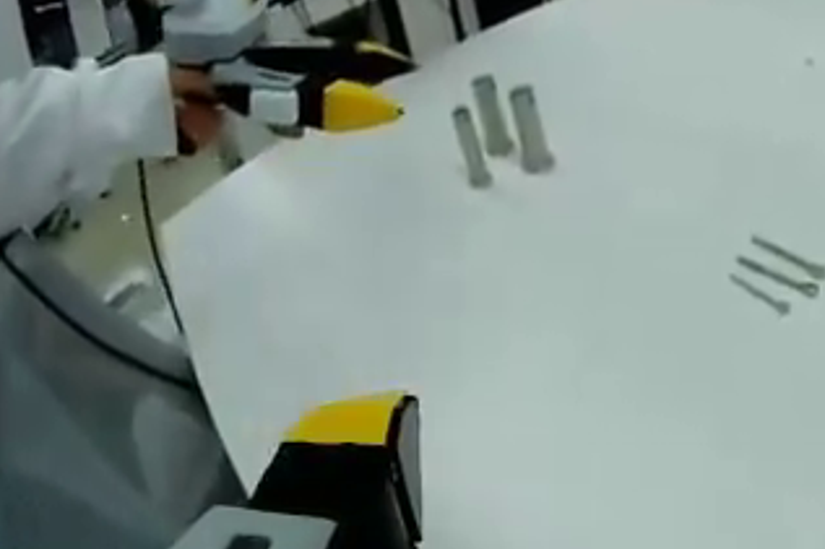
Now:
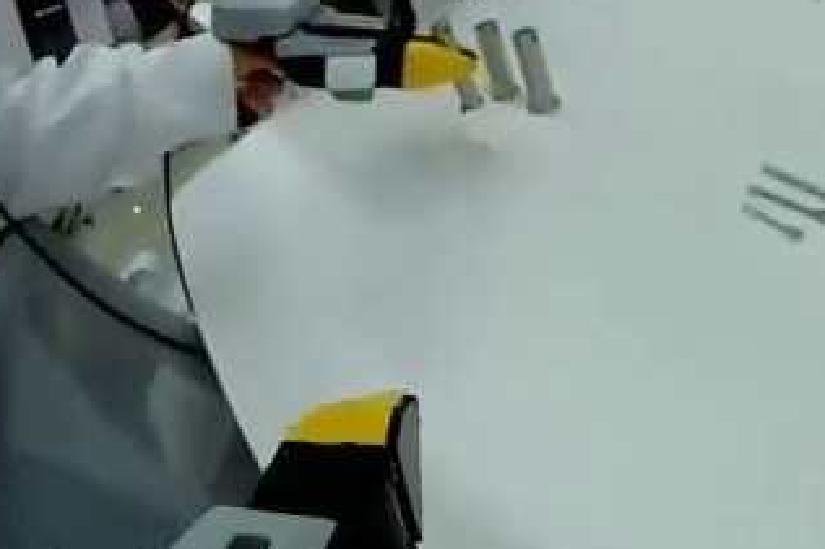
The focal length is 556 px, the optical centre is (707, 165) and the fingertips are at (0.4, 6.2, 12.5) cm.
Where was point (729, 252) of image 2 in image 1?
[714, 322]
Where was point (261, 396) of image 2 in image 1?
[250, 423]
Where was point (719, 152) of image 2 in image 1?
[707, 216]
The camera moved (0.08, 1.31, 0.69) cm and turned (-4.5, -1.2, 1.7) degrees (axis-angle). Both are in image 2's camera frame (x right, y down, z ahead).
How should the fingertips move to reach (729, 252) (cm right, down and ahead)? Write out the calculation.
Match in image 1: (714, 322)
Lens distortion: too large to triangulate
Estimated depth ~ 27.4 cm
Right of the camera = (x - centre x) * depth / focal length = (729 - 707) * 27.4 / 556 = 1.1 cm
Down from the camera = (y - centre y) * depth / focal length = (252 - 165) * 27.4 / 556 = 4.3 cm
From the fingertips = (right, down, depth) - fingertips = (1.1, 4.3, 27.4) - (0.4, 6.2, 12.5) = (0.7, -1.9, 14.9) cm
Between the fingers? no
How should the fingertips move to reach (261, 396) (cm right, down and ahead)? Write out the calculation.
Match in image 1: (250, 423)
Lens distortion: too large to triangulate
Estimated depth ~ 20.8 cm
Right of the camera ~ -24.2 cm
Down from the camera ~ 12.5 cm
From the fingertips = (right, down, depth) - fingertips = (-24.2, 12.5, 20.8) - (0.4, 6.2, 12.5) = (-24.6, 6.3, 8.3) cm
Between the fingers? no
